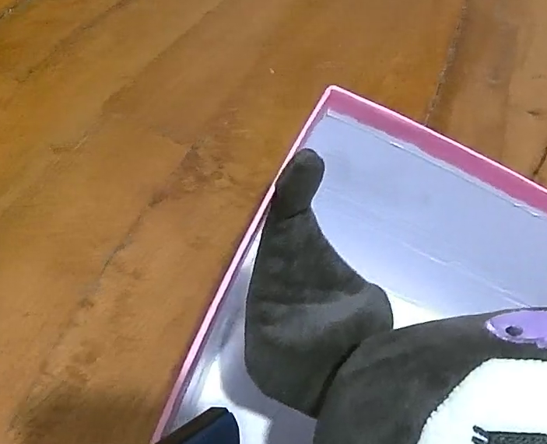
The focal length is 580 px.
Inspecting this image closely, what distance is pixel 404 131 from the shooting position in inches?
9.88

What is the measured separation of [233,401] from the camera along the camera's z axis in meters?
0.250

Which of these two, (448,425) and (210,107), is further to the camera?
(210,107)

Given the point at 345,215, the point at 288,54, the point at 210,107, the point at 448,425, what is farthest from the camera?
the point at 288,54

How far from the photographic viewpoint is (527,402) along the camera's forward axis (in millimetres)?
119

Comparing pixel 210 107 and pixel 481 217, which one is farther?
pixel 210 107

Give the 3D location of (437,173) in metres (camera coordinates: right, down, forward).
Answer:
(0.074, -0.023, 0.257)

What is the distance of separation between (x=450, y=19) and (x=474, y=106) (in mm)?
153

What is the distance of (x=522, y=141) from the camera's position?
1.501ft

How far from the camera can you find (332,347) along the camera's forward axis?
18.6 centimetres

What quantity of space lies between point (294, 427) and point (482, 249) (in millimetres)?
125

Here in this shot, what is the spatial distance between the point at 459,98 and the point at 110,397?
1.214 ft

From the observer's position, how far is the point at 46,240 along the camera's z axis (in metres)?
0.285

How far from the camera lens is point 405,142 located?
0.254 meters

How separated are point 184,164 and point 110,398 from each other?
5.82 inches

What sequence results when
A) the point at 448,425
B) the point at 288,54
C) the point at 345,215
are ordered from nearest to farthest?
the point at 448,425
the point at 345,215
the point at 288,54

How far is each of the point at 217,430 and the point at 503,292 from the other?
8.04 inches

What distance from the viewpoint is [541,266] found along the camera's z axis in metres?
0.259

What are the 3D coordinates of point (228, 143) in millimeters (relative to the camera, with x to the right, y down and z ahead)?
(-29, -49, 360)

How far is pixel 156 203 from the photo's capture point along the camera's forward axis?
1.040 ft

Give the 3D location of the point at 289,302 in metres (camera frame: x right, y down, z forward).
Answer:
(0.005, 0.026, 0.191)

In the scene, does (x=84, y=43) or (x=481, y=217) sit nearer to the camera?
(x=481, y=217)

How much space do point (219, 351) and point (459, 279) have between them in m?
0.128
